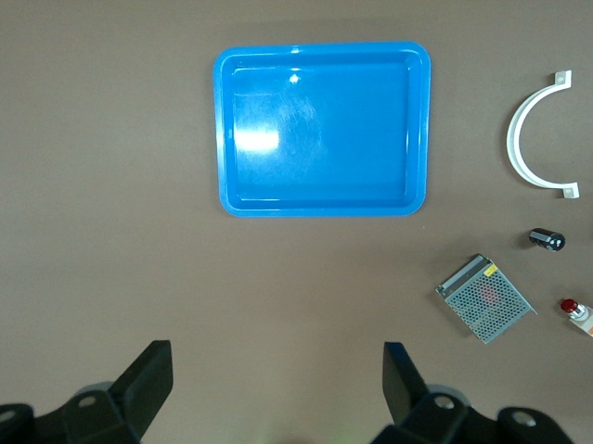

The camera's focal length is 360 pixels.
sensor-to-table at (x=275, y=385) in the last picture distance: 26.5 in.
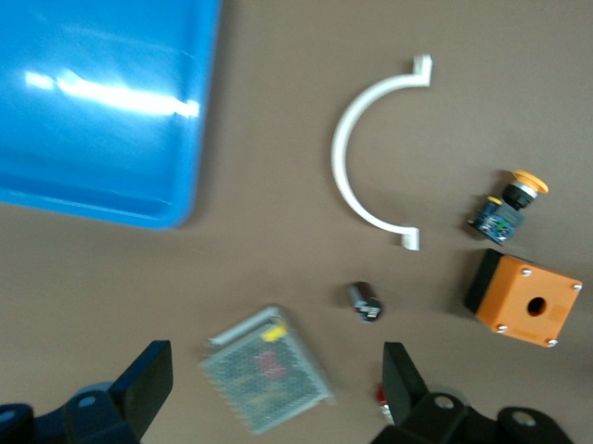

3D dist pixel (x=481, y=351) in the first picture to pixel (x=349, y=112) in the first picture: 19.1 in.
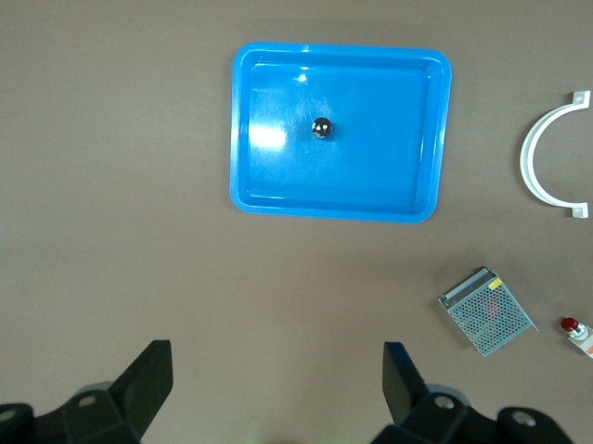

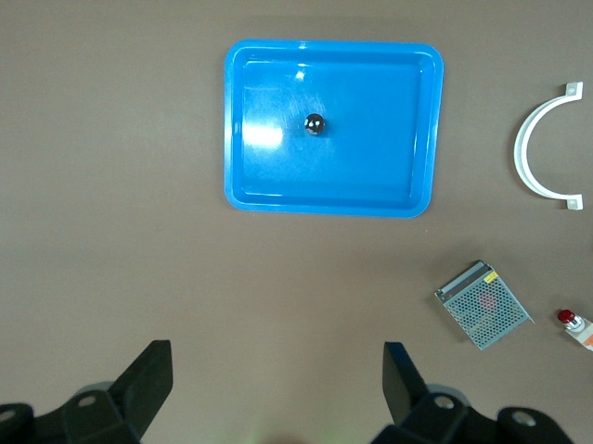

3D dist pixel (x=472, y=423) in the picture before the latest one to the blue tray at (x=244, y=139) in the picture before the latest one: 21.3 in.
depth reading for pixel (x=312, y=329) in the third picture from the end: 16.8 in.
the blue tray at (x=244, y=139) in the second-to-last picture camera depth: 23.1 in.
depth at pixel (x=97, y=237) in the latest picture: 25.3 in.
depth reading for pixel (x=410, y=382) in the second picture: 4.6 in.
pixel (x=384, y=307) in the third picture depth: 25.0 in.
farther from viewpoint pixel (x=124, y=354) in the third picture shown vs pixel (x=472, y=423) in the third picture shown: Pixel (x=124, y=354) in the third picture shown.
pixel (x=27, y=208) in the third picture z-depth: 25.1 in.
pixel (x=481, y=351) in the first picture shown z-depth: 25.2 in.
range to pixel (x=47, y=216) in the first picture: 25.2 in.
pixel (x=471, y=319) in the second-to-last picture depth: 23.3 in.
